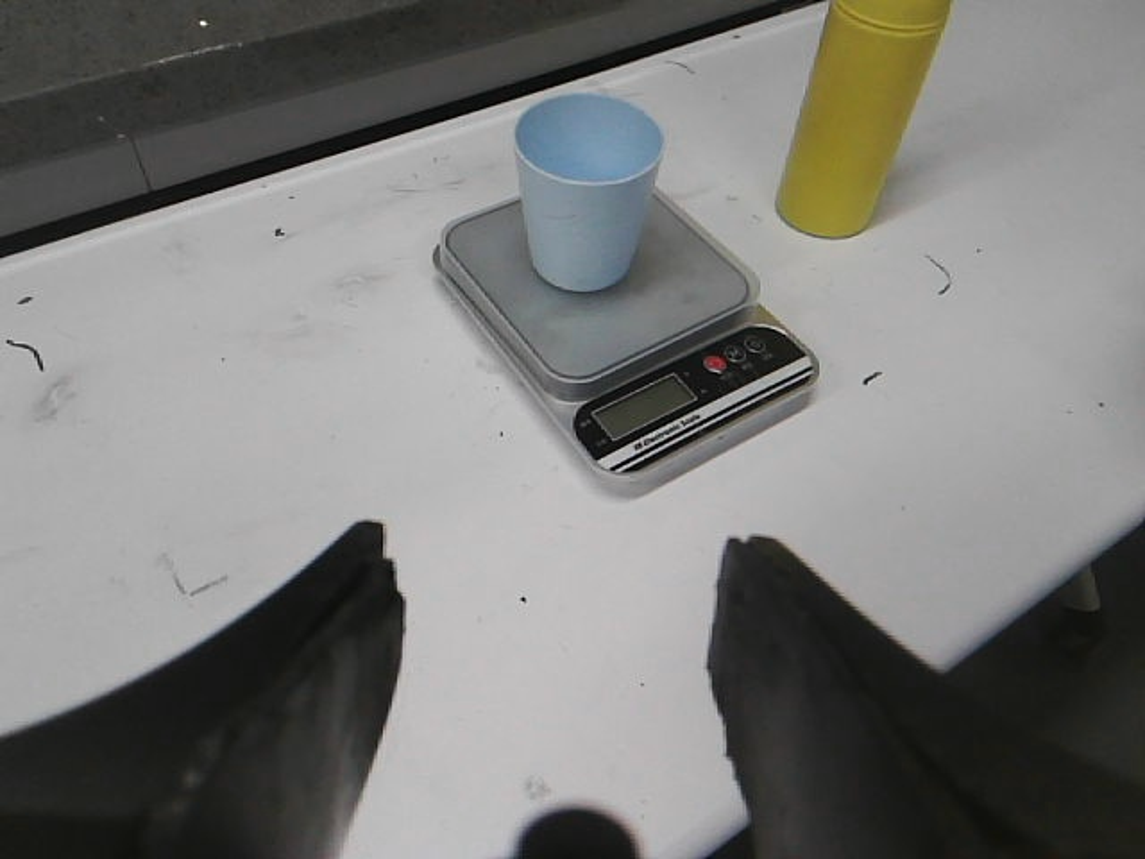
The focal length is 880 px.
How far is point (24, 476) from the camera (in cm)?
43.4
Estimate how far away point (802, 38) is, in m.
0.749
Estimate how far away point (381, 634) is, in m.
0.108
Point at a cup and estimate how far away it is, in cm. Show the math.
Pixel: (591, 151)
Endpoints: (589, 93), (589, 290)
Apparent size = 290 - 93 = 197 px
Physical size ≈ 10.0 cm
Depth = focal length × physical size / apparent size = 880 × 10.0 / 197 = 44.7 cm
